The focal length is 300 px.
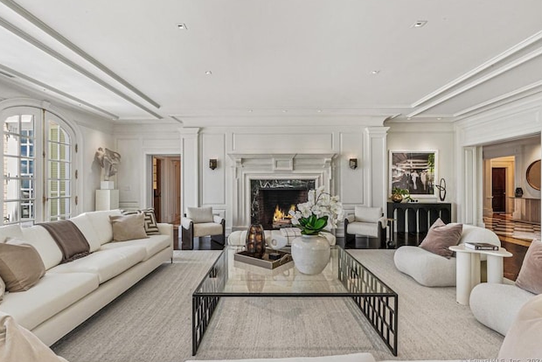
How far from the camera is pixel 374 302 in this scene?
237 cm

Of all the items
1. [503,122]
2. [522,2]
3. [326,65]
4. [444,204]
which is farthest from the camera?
[444,204]

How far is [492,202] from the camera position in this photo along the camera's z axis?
11.6 metres

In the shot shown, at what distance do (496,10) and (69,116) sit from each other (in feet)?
20.4

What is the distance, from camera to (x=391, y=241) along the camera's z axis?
5.76 metres

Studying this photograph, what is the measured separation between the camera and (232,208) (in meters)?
6.36

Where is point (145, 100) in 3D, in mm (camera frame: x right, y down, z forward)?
(-2084, -1343, 4938)

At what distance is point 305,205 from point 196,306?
1242 mm

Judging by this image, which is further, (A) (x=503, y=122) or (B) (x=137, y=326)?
(A) (x=503, y=122)

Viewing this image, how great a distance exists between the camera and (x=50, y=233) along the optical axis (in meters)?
2.87

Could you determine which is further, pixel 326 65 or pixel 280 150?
pixel 280 150

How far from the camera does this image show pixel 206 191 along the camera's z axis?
6.37 m

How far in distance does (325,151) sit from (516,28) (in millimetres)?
3811

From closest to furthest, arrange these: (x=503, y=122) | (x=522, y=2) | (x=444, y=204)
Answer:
(x=522, y=2) → (x=503, y=122) → (x=444, y=204)

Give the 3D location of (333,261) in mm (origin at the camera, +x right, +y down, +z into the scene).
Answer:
(655, 849, 3152)

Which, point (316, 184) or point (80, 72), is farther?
point (316, 184)

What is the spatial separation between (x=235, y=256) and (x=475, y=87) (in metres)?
4.12

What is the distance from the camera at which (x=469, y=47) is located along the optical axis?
313cm

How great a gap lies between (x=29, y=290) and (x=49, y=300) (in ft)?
0.79

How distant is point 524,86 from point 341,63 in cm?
291

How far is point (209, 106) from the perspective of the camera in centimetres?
554

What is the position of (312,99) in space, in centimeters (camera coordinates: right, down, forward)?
(70, -139, 507)

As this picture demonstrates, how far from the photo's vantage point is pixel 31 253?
2.23 meters
